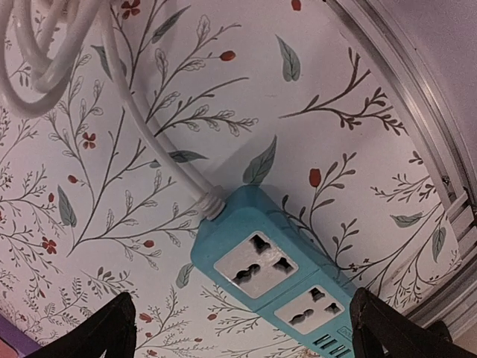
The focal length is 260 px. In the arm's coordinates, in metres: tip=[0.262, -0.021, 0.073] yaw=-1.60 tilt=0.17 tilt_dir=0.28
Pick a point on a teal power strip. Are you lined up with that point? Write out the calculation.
Teal power strip: at (252, 251)
Going straight down, the gripper lands at: (245, 261)
Error right in the picture ≈ 0.004 m
Error up in the picture ≈ 0.005 m
Picture right, in the arm's axes = (cos(yaw), sin(yaw)) = (cos(-1.60), sin(-1.60)) = (-0.029, -1.000)
Picture up, in the arm's axes = (-sin(yaw), cos(yaw)) = (1.000, -0.029)
Move = error right · picture right + error up · picture up = 0.004 · (-0.029, -1.000) + 0.005 · (1.000, -0.029) = (0.005, -0.004) m
Target = tip + move = (0.262, -0.021) + (0.005, -0.004) = (0.267, -0.025) m
Distance to move = √(0.005² + (-0.004)²) = 0.006 m
Lined up (within 0.02 m)? 0.006 < 0.02, so yes
